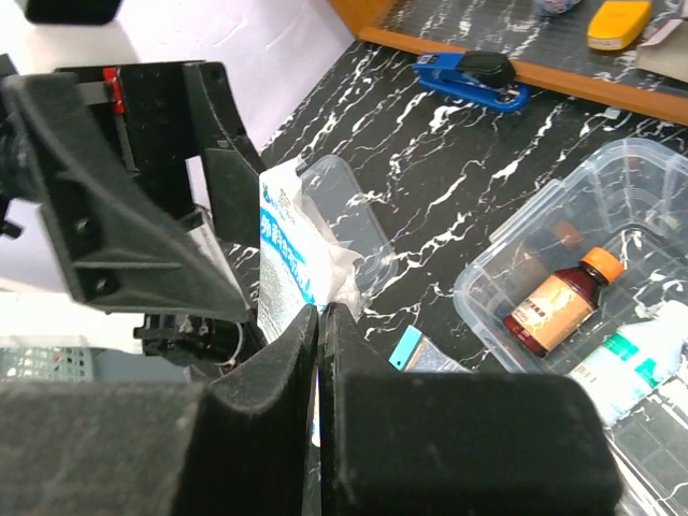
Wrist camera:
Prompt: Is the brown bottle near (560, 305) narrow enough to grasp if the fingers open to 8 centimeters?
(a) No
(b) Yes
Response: b

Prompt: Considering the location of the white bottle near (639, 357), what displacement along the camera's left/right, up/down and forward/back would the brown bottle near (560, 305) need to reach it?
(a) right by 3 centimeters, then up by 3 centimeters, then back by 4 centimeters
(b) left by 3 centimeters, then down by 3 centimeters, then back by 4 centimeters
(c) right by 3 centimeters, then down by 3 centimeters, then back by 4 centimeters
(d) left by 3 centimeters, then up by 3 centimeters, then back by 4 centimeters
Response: c

